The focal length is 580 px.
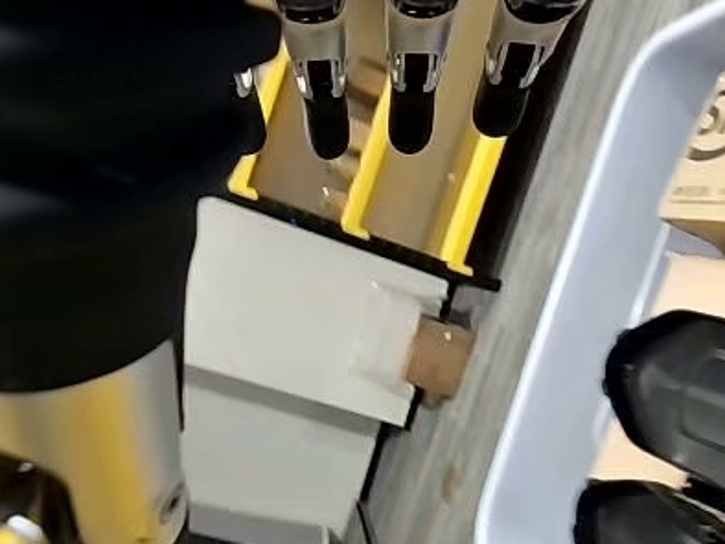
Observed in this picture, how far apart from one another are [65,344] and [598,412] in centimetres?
54.9

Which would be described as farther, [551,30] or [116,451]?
[551,30]

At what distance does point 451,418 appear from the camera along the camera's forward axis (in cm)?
163.4

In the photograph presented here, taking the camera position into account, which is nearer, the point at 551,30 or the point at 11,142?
the point at 11,142

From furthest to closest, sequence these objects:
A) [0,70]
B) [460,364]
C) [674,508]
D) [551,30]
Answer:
[460,364] → [674,508] → [551,30] → [0,70]

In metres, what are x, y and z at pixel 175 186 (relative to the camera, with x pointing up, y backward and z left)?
(0.009, -0.061, 0.020)

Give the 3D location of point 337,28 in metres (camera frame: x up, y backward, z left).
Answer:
(0.059, -0.138, 0.006)

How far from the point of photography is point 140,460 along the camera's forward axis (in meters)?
0.076

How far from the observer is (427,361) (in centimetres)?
169.1

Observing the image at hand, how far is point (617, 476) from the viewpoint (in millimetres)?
476

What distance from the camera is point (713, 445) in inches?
15.40

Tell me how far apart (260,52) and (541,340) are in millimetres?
520

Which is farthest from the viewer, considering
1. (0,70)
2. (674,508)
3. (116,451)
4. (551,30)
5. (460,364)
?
(460,364)

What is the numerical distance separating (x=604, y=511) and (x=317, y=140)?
16.20 inches

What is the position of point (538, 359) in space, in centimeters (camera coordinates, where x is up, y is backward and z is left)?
(-8.1, -54.1, -16.4)

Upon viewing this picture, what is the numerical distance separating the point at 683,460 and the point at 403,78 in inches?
14.71

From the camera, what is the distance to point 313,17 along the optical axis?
0.420 ft

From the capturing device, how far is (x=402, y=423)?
1.880 m

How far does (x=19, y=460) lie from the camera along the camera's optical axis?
0.228ft

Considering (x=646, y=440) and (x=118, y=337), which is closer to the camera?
(x=118, y=337)

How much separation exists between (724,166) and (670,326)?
131mm

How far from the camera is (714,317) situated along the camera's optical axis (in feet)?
1.382

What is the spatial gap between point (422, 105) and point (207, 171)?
122 mm
